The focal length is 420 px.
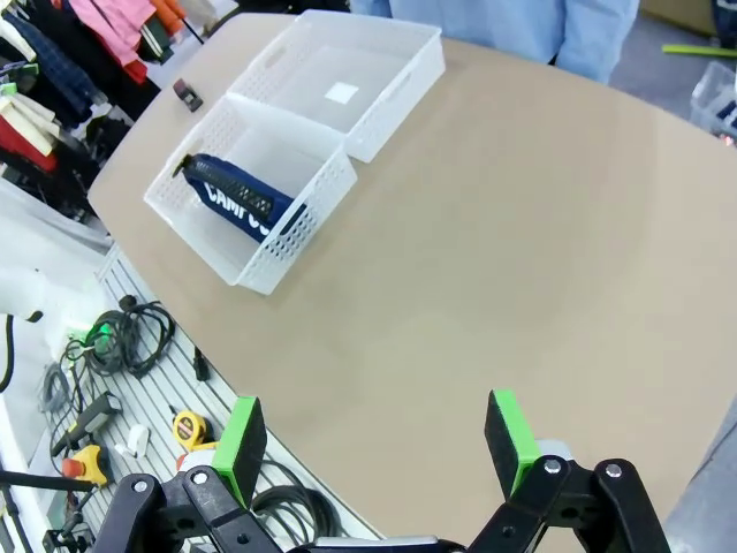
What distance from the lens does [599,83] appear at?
1.500ft

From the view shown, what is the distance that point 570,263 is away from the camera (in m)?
0.401

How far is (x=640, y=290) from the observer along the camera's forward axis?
0.363m

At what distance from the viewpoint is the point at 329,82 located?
629 millimetres

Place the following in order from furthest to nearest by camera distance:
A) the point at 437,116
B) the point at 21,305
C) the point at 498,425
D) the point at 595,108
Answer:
the point at 21,305 > the point at 437,116 > the point at 595,108 > the point at 498,425

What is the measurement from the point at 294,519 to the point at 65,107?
6.292 feet

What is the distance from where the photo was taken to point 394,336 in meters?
0.445

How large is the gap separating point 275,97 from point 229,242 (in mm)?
279

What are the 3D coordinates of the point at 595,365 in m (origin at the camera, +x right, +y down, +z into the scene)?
(0.218, 0.078, 0.358)

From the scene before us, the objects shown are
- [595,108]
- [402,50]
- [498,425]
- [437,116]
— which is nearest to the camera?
[498,425]

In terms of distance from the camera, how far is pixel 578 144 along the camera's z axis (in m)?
0.441

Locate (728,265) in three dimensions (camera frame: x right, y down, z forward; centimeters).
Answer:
(38.4, -2.0, 32.9)

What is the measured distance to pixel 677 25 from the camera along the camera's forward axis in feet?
4.608

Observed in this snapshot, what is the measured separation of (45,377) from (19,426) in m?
1.022

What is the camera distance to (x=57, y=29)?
43.86 inches

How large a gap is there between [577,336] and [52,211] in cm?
246.6

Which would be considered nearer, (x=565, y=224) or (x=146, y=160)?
(x=565, y=224)

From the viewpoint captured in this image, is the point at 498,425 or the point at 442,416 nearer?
the point at 498,425

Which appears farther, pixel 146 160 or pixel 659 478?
pixel 146 160

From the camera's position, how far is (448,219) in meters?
0.470

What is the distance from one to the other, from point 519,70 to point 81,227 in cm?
241.0

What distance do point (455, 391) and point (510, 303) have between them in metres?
0.105

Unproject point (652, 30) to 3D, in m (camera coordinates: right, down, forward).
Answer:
(1.405, -1.259, 1.452)
